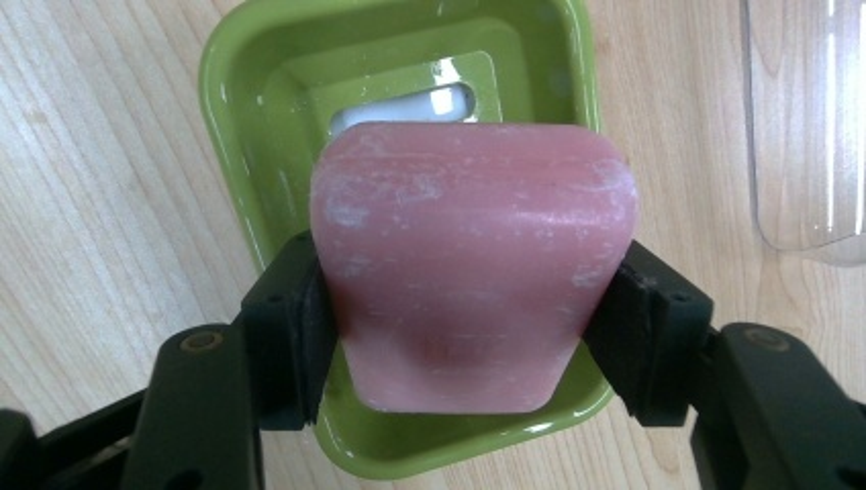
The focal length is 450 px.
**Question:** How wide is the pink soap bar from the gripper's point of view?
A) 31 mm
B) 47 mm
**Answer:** B

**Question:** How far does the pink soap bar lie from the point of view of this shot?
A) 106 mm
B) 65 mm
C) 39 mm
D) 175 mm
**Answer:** B

